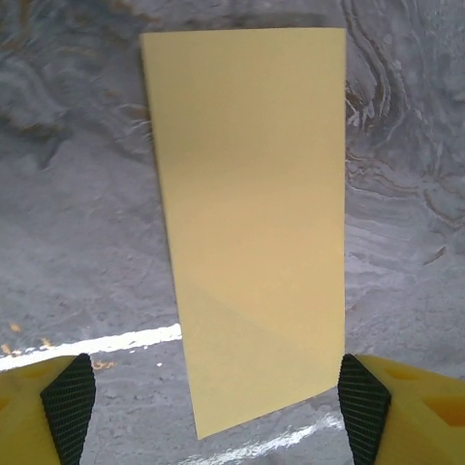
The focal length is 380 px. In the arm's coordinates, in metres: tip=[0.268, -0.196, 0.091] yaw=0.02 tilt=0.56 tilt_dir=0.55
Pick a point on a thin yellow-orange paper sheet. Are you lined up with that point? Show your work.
Thin yellow-orange paper sheet: at (246, 102)
Spot straight below the gripper: (128, 286)
Error right in the image ≈ 0.057 m
Error up in the image ≈ 0.079 m
Image right, in the arm's axes = (cos(yaw), sin(yaw)) = (cos(0.02), sin(0.02)) = (1.000, 0.020)
Image up, in the arm's axes = (-sin(yaw), cos(yaw)) = (-0.020, 1.000)
Move = error right × image right + error up × image up = 0.057 × (1.000, 0.020) + 0.079 × (-0.020, 1.000) = (0.055, 0.080) m
New position = tip + move = (0.268, -0.196) + (0.055, 0.080) = (0.323, -0.116) m
Length of the move = √(0.055² + 0.080²) = 0.097 m
Lined up (within 0.02 m)? 0.097 ≥ 0.02, so no
